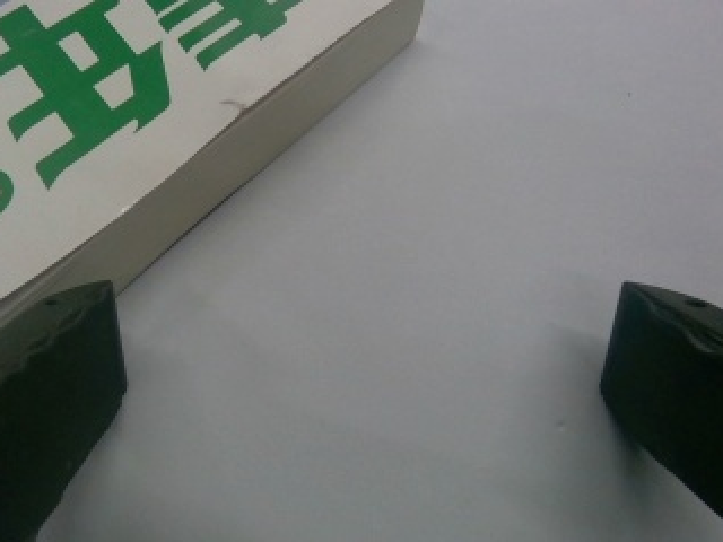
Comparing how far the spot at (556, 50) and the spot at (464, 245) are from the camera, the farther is the spot at (556, 50).
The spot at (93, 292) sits 7.8 centimeters from the camera.
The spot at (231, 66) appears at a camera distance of 10.5 centimeters.
